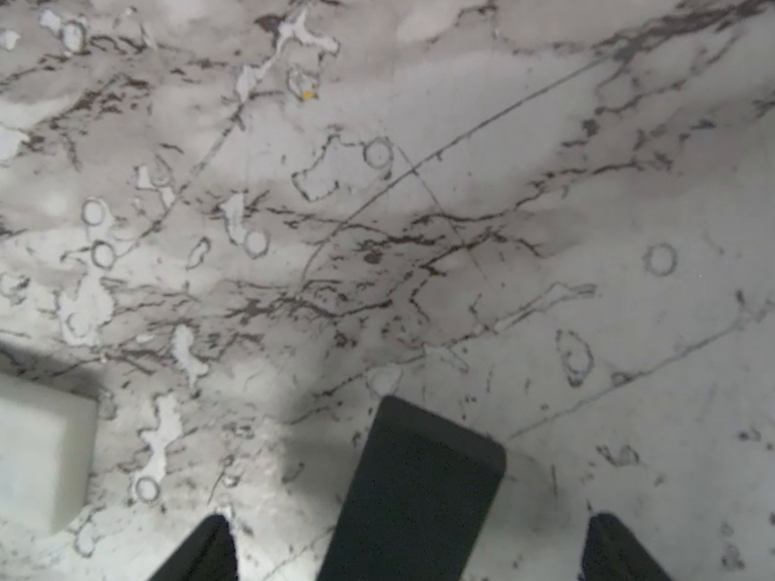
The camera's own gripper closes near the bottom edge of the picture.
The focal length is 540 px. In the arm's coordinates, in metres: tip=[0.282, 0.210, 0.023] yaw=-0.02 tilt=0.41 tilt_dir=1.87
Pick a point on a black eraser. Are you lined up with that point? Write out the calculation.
Black eraser: pixel (401, 538)
Where the gripper would land: (420, 539)
Error right in the picture ≈ -0.004 m
Error up in the picture ≈ 0.000 m
Picture right, in the arm's axes = (cos(yaw), sin(yaw)) = (cos(-0.02), sin(-0.02)) = (1.000, -0.020)
Picture up, in the arm's axes = (-sin(yaw), cos(yaw)) = (0.020, 1.000)
Move = error right · picture right + error up · picture up = -0.004 · (1.000, -0.020) + 0.000 · (0.020, 1.000) = (-0.004, 0.000) m
Target = tip + move = (0.282, 0.210) + (-0.004, 0.000) = (0.278, 0.210) m
Length of the move = √((-0.004)² + 0.000²) = 0.004 m
Lined up (within 0.02 m)? 0.004 < 0.02, so yes
